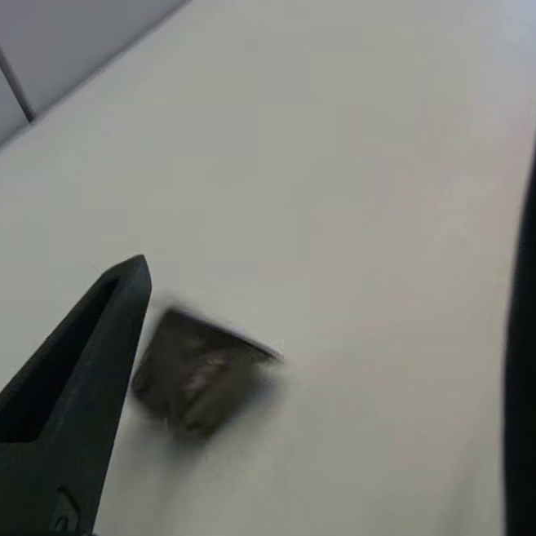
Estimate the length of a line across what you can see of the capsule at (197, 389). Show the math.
Physical size ≈ 3.3 cm
Opposite edges: (175, 439), (225, 327)
Size in pixels = √((225 - 175)² + (439 - 327)²) = 123 px
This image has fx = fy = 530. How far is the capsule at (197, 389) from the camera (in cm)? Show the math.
Depth = focal length · physical size / size in pixels = 530 · 3.3 / 123 = 14.2 cm
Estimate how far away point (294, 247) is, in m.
0.180
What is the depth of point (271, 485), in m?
0.132
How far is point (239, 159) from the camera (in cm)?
21.2
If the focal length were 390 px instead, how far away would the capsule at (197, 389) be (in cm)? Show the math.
Depth = focal length · physical size / size in pixels = 390 · 3.3 / 123 = 10.5 cm
